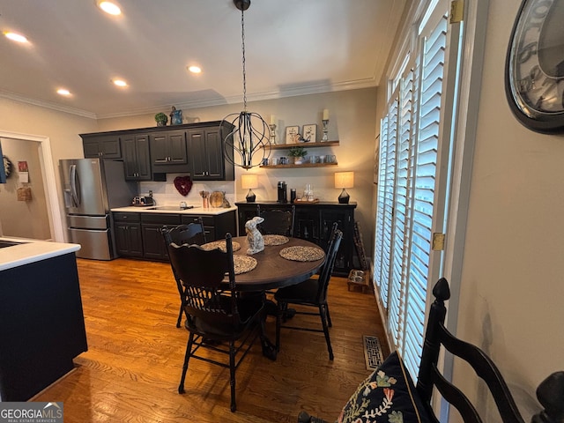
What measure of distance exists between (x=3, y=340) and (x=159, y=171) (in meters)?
3.20

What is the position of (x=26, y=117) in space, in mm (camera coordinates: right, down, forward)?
(-4230, -1556, 3867)

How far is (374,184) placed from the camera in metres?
3.24

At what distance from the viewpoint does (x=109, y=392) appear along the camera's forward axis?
5.20ft

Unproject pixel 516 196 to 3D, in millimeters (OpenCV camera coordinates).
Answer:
(583, -36, 579)

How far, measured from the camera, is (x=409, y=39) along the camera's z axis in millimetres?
1547

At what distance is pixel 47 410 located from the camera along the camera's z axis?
1.42 m

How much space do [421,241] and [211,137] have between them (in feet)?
11.3

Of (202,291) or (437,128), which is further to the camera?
(202,291)

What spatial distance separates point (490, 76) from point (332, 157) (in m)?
2.89

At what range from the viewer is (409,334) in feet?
4.44

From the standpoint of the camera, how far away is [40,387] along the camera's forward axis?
1.57m

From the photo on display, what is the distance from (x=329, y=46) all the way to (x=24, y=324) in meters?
3.42

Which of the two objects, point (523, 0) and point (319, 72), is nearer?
point (523, 0)

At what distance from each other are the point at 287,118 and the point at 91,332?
359 centimetres

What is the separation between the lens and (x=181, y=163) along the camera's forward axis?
13.2ft

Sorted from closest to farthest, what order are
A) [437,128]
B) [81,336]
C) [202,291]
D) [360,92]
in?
[437,128], [202,291], [81,336], [360,92]

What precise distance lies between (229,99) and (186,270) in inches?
134

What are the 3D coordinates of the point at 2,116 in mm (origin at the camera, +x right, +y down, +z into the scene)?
(-4328, -1465, 3607)

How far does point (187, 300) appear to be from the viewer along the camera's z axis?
1.54 meters

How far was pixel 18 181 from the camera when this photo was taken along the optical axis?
16.4ft

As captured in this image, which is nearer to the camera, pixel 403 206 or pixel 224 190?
pixel 403 206

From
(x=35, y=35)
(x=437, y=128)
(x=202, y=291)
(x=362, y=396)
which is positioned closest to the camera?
(x=362, y=396)
